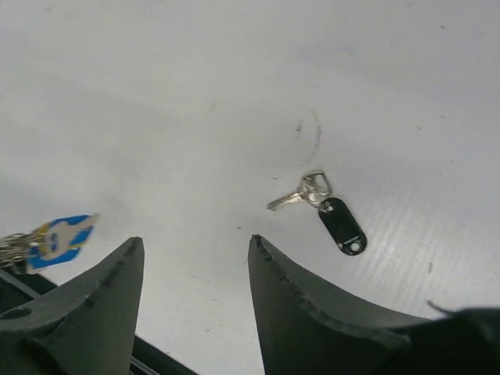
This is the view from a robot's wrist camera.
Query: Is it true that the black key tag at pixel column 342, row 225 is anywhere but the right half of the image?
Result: no
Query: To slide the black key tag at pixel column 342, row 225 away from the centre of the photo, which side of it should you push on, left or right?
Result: left
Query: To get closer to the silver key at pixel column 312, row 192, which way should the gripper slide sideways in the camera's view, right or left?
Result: right
